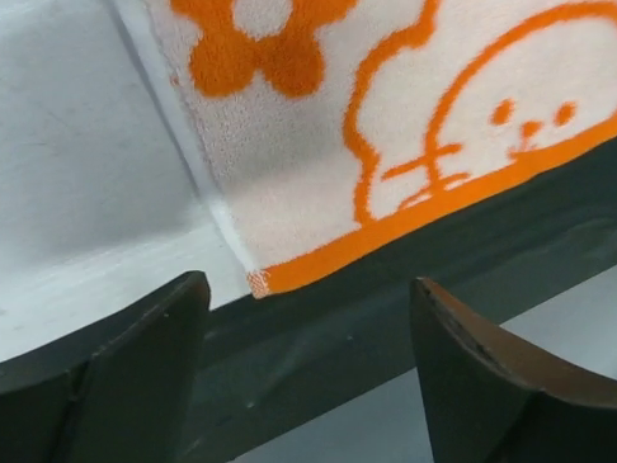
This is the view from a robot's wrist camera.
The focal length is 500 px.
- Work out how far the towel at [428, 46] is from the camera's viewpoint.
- 157 millimeters.
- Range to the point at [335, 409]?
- Looks like 303 millimeters.
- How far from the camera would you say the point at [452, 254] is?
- 242 millimeters or so.
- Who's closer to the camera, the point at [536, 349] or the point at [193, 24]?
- The point at [536, 349] is closer.
